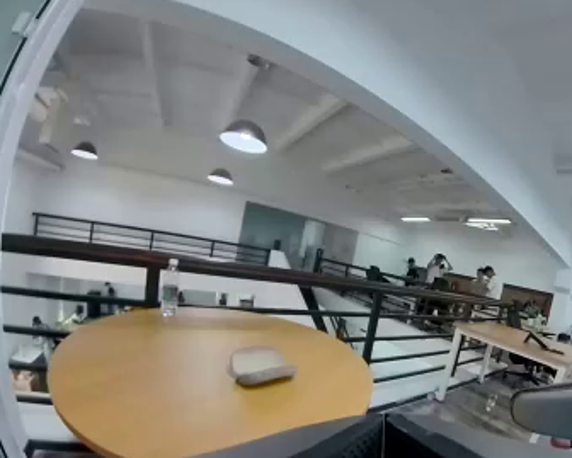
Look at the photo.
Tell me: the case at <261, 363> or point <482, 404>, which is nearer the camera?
the case at <261, 363>
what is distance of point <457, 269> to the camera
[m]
5.380 m
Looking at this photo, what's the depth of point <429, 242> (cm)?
610.7 cm
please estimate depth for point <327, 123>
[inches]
194.9 in
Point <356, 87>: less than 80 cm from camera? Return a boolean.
false
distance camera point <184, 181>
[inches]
246.3 in
